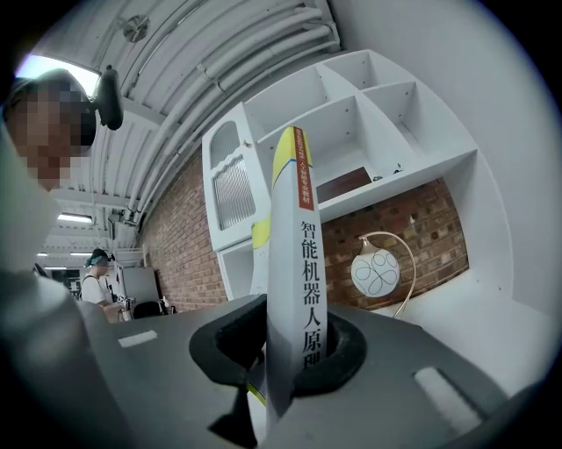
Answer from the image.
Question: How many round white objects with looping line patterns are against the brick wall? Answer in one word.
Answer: One

Question: From this vantage point, how far off is the spot at (219, 171)?
Answer: 0.516 meters.

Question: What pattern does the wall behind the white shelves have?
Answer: Brown brickwork

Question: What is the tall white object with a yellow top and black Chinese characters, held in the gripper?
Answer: A book

Question: Tell me the distance from the camera to the spot at (375, 272).
Answer: 0.278 meters.

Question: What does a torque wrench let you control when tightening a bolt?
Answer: How much torque is applied

